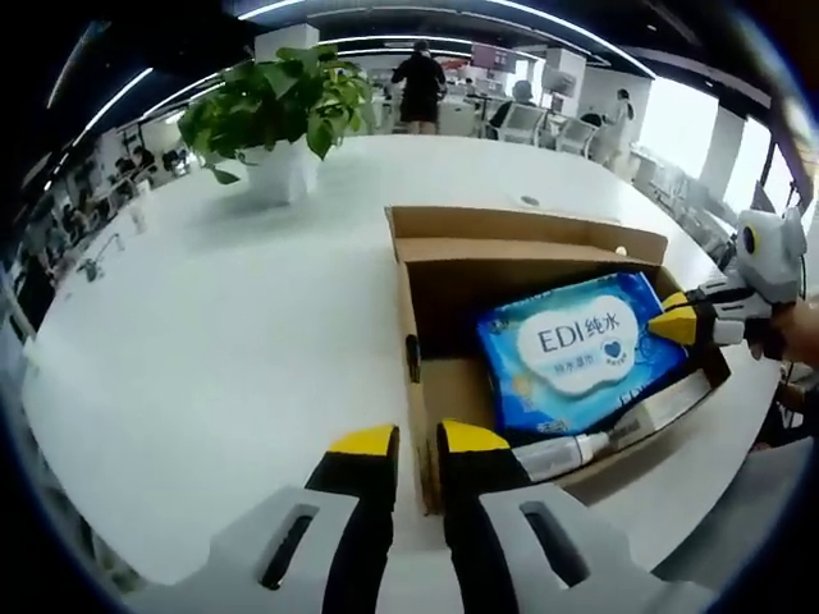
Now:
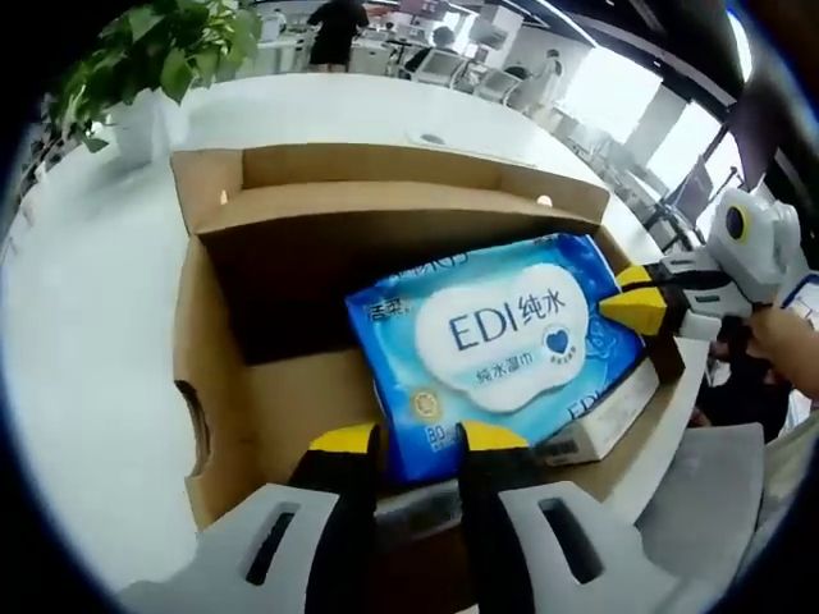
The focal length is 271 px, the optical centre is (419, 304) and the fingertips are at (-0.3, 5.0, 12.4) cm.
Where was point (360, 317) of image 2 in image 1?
[483, 329]
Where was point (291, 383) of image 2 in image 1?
[436, 373]
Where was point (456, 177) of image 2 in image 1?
[552, 234]
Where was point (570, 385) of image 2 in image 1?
[622, 380]
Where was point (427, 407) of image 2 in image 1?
[522, 388]
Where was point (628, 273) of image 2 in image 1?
[672, 298]
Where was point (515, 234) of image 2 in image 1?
[588, 275]
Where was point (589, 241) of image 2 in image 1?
[641, 277]
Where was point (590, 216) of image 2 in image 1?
[653, 260]
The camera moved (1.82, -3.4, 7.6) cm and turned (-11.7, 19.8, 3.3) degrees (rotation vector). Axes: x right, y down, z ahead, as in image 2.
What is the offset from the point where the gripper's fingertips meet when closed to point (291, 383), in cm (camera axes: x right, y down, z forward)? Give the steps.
In image 1: (436, 373)
Lens distortion: too large to triangulate
Depth by eye ≈ 14.3 cm
Right of the camera ≈ -7.6 cm
Down from the camera ≈ 4.6 cm
From the fingertips = (right, down, depth) − fingertips = (-7.6, 4.6, 14.3) − (-0.3, 5.0, 12.4) = (-7.3, -0.4, 1.9) cm
If I closed now, would that point be between the fingertips? no
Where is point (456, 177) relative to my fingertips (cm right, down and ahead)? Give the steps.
In image 1: (552, 234)
Lens distortion: too large to triangulate
Depth by eye ≈ 28.2 cm
Right of the camera ≈ 4.2 cm
Down from the camera ≈ -14.5 cm
From the fingertips = (right, down, depth) − fingertips = (4.2, -14.5, 28.2) − (-0.3, 5.0, 12.4) = (4.5, -19.5, 15.8) cm
If I closed now, would that point be between the fingertips? no
